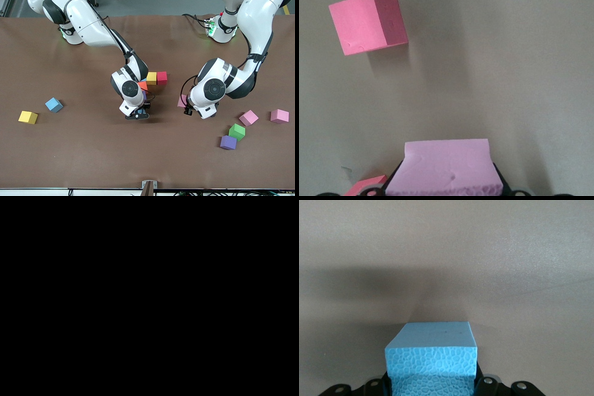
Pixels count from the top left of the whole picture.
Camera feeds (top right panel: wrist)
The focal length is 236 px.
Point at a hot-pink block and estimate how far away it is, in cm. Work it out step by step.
Position in the image: (367, 23)
Edges: (336, 31), (401, 14)
Span in pixels = √((401 − 336)² + (31 − 14)²) = 67 px
Real span ≈ 8.1 cm
Distance = focal length × real span / span in pixels = 236 × 8.1 / 67 = 28.5 cm
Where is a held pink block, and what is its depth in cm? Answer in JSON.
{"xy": [446, 181], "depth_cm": 12.7}
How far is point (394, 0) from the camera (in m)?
0.302
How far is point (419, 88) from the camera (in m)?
0.336
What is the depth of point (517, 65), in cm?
30.3
